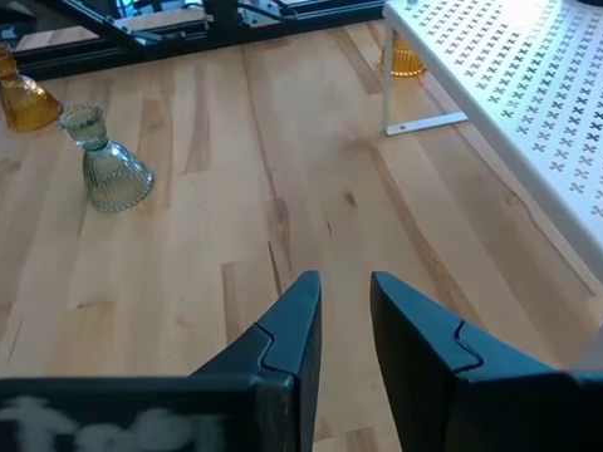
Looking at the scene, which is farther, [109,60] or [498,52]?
[109,60]

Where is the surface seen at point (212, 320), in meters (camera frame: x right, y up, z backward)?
(-0.069, -0.074, -0.324)

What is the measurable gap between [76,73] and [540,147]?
650 mm

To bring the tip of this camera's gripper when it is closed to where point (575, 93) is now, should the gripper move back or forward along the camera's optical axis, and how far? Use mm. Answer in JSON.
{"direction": "forward", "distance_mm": 131}

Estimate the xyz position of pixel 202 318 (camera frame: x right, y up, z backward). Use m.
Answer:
(-0.078, -0.073, -0.326)

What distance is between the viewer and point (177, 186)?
1.411ft

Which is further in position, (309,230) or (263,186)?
(263,186)

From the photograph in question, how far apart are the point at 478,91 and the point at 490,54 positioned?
0.049m

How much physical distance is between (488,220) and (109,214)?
0.363m

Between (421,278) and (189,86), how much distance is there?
1.371 feet

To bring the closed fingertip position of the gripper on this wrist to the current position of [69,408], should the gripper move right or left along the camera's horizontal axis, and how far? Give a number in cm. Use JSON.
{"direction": "left", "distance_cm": 3.4}

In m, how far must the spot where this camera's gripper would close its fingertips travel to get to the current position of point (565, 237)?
0.135

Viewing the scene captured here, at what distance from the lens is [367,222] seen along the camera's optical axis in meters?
0.371

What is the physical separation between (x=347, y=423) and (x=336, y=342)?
0.057m

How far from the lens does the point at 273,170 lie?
1.414 feet

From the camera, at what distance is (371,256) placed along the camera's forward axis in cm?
34.7

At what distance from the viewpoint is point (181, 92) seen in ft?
1.818

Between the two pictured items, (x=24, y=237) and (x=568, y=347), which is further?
(x=24, y=237)

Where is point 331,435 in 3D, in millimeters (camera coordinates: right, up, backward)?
(19, -135, -262)

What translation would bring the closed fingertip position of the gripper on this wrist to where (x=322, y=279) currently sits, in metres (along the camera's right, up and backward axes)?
(0.003, -0.026, -0.229)

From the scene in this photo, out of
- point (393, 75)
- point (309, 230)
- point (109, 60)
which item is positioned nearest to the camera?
point (309, 230)

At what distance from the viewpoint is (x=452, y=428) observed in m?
0.061

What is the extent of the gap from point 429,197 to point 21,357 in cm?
36.7

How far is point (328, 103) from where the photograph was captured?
1.644 feet

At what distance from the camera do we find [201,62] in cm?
60.5

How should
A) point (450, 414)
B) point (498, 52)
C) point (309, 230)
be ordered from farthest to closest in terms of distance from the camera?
point (309, 230) > point (498, 52) > point (450, 414)

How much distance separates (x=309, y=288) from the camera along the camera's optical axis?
92 millimetres
